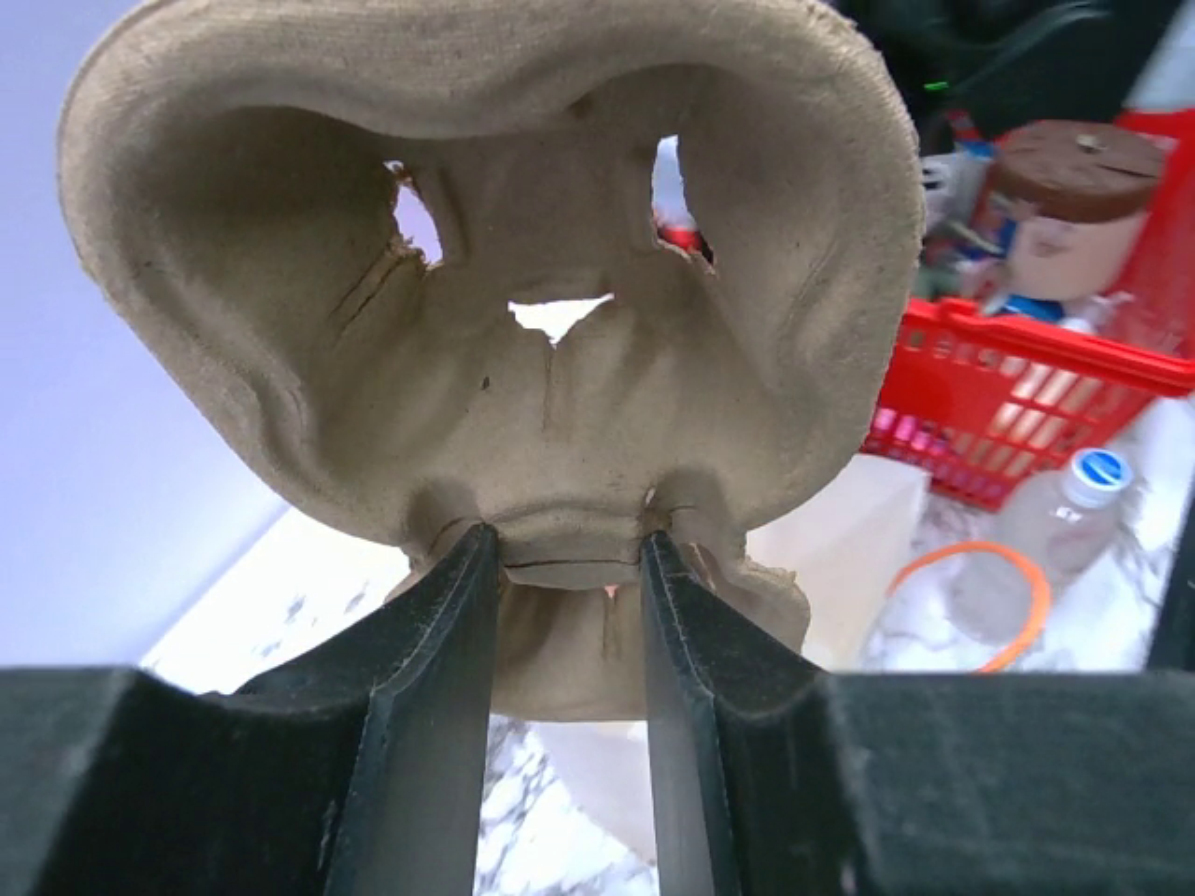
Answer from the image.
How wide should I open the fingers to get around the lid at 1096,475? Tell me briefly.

The lid at 1096,475 measures 0.039 metres across.

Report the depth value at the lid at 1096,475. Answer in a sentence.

The photo places the lid at 1096,475 at a depth of 0.424 metres.

